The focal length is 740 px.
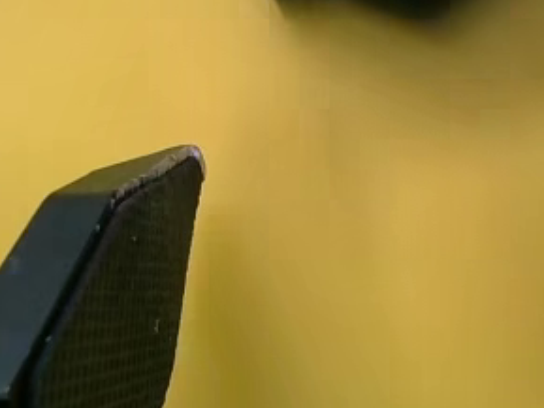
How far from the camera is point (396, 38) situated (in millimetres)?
116

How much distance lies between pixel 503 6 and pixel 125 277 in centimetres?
7.4

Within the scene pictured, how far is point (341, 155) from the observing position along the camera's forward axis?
0.111 metres

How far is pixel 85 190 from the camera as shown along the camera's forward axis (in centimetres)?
7.9

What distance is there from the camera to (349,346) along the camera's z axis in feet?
0.332

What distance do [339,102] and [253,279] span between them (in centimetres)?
3.0

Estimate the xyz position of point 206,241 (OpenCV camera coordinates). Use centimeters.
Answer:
(-0.9, 0.5, 11.0)

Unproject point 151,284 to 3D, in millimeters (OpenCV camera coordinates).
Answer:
(-13, 8, 85)

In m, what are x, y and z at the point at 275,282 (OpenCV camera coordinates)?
(0.001, 0.011, 0.106)

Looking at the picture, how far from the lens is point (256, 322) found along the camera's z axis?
0.104m

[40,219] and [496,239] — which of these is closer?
[40,219]

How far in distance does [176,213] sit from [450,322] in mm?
38

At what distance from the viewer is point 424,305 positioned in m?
0.101

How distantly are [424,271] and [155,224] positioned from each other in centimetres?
3.8

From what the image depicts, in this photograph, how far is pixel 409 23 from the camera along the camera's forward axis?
0.383ft

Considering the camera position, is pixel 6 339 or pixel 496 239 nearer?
pixel 6 339

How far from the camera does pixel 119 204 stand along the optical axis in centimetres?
7.7

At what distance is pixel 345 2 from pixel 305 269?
4.5 centimetres

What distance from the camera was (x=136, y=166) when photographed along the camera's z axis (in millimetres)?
92

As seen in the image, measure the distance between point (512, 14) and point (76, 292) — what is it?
80mm
